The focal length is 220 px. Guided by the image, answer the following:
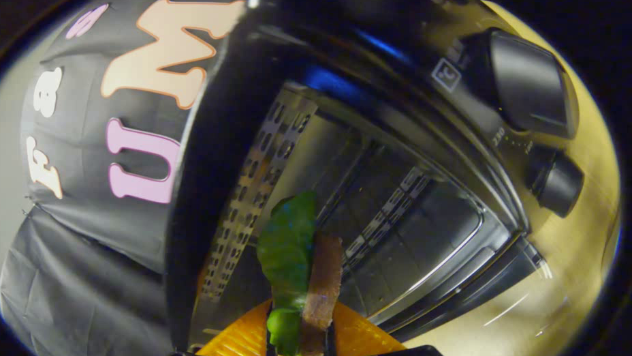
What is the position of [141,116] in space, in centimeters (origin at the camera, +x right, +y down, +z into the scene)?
(-44.3, -21.2, 43.4)

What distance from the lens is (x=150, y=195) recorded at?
0.564 metres

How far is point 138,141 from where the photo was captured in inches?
18.44

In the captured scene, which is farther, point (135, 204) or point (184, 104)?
point (135, 204)

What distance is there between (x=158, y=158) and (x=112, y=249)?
588 mm

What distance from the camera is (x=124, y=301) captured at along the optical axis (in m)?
0.510

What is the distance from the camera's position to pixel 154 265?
0.671 metres

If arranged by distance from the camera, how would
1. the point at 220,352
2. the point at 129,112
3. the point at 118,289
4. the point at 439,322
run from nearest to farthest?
1. the point at 220,352
2. the point at 439,322
3. the point at 129,112
4. the point at 118,289

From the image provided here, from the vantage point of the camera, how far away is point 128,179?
1.692 ft

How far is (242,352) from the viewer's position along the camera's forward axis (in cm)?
6.4

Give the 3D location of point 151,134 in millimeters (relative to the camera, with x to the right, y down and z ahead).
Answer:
(-429, -155, 470)

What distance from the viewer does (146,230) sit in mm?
613

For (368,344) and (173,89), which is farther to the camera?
(173,89)

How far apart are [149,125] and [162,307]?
79.0 centimetres

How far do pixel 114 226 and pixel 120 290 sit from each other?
0.325 meters

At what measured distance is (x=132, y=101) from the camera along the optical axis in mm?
404

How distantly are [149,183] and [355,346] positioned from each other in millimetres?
708
